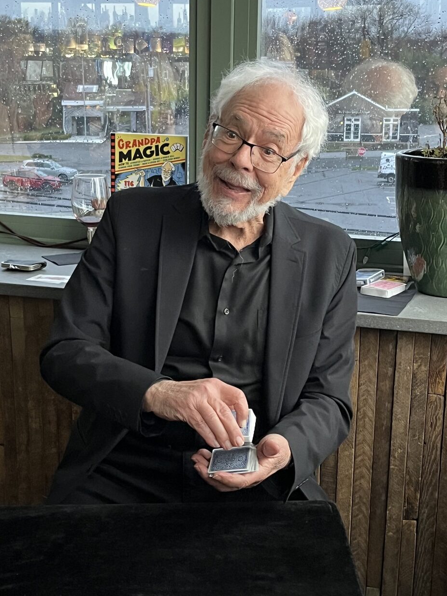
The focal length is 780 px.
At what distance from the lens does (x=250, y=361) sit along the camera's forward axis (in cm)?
183

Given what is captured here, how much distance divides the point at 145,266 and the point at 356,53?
101 cm

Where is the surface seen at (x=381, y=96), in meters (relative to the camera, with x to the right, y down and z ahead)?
(0.47, -0.60, 2.35)

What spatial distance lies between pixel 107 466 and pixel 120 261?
47 cm

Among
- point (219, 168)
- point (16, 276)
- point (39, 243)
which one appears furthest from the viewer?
point (39, 243)

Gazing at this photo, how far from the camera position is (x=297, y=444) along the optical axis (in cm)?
163

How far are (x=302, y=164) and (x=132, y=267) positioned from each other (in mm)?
501

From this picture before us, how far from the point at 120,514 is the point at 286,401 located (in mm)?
576

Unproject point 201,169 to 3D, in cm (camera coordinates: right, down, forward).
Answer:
(-5, -31, 187)

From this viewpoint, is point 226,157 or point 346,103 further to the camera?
point 346,103

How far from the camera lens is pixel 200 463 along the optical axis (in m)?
1.54

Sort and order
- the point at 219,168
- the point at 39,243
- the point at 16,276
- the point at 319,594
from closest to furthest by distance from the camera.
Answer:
the point at 319,594, the point at 219,168, the point at 16,276, the point at 39,243

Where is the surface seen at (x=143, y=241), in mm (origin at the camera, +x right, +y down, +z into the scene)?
(-190, -133, 1847)

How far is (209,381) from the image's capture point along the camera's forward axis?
157 cm

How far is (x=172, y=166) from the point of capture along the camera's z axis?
2478 mm

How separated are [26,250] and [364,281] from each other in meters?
1.15

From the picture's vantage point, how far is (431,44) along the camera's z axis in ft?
7.45

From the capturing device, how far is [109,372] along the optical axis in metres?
1.64

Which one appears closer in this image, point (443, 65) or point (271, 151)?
point (271, 151)

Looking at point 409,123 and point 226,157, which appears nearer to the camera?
point 226,157

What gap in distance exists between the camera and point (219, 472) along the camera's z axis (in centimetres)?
149

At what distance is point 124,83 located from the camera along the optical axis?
257 centimetres

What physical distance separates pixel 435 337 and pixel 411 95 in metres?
0.79
